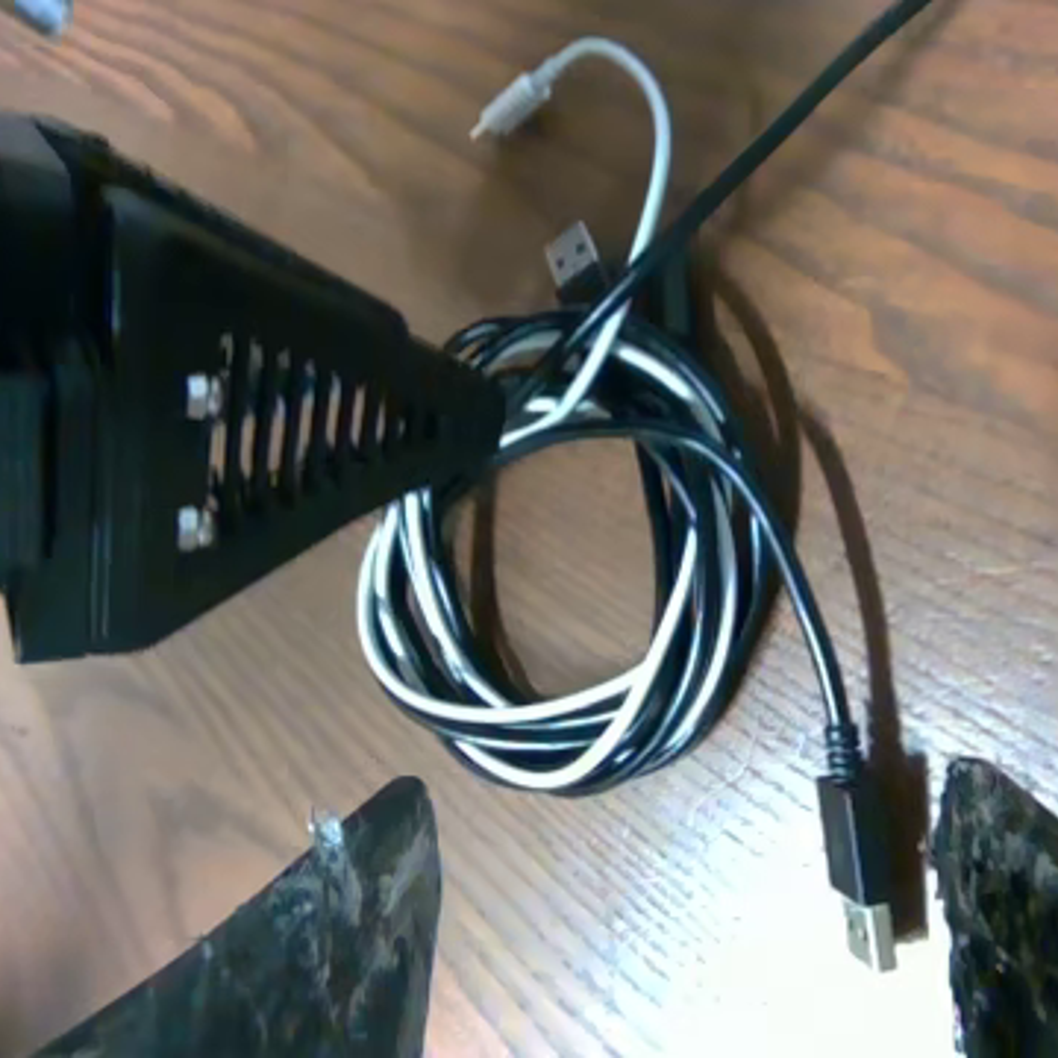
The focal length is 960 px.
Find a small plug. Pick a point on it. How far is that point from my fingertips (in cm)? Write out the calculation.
Where the fingertips would meet: at (662, 875), depth ≈ 9.5 cm
Small plug: at (844, 794), depth ≈ 17.2 cm
Ahead = object depth - fingertip depth = 17.2 - 9.5 = 7.7 cm
Right of the fingertips ≈ 3.3 cm
Down from the fingertips ≈ 1.4 cm
Distance = √(ahead² + right² + down²) = √(7.7² + 3.3² + 1.4²) = 8.5 cm
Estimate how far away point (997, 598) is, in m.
0.170
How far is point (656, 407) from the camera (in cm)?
20.4
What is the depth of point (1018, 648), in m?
0.167
